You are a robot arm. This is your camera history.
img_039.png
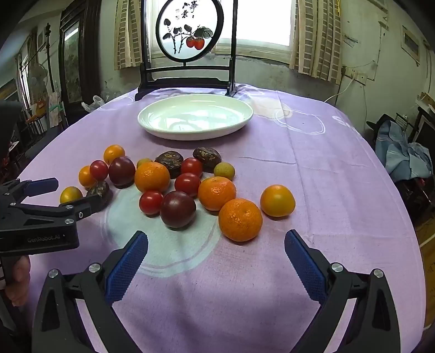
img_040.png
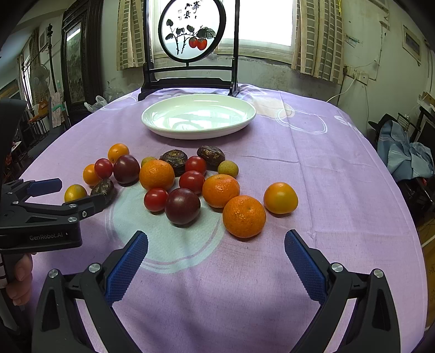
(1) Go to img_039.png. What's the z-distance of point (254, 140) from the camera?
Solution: 12.6 in
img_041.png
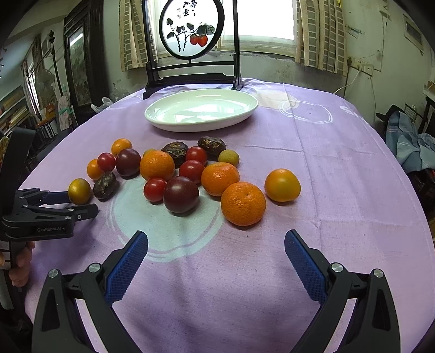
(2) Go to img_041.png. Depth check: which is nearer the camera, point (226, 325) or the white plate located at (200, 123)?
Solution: Point (226, 325)
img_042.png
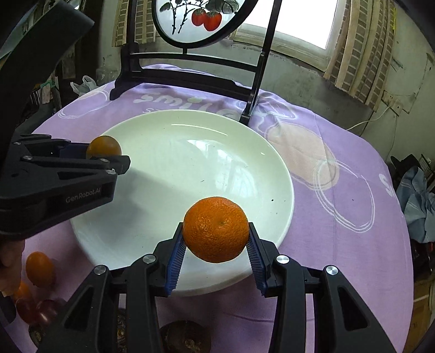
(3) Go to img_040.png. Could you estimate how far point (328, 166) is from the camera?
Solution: 10.3 in
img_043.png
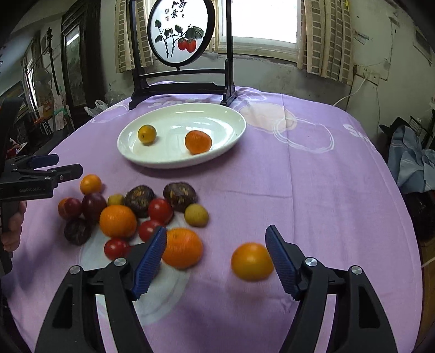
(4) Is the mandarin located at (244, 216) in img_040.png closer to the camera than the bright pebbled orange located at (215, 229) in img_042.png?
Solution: No
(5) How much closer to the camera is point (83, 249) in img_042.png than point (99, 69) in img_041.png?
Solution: 38.3 in
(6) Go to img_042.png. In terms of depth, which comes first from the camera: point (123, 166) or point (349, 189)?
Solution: Point (123, 166)
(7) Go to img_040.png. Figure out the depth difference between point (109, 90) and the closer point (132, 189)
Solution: 40.2 in
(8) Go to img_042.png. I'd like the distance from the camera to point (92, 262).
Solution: 3.6 in
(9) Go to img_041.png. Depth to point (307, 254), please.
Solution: 3.1 in
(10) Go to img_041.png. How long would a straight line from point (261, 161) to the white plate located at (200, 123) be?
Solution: 4.5 in
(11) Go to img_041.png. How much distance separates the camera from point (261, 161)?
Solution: 9.6 in
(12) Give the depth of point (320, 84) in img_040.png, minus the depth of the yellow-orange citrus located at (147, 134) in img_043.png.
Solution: 22.9 in
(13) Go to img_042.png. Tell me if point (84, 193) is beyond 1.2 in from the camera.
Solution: Yes
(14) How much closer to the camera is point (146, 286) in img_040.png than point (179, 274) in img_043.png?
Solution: 0.9 in
